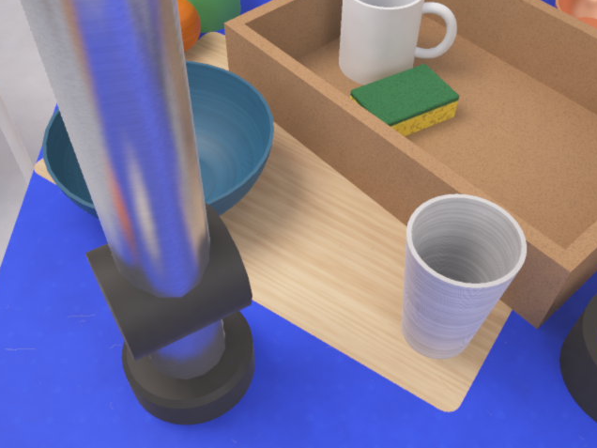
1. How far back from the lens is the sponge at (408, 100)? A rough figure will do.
~61 cm
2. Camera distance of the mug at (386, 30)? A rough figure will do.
~61 cm
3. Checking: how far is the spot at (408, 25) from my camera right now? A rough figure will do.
~62 cm
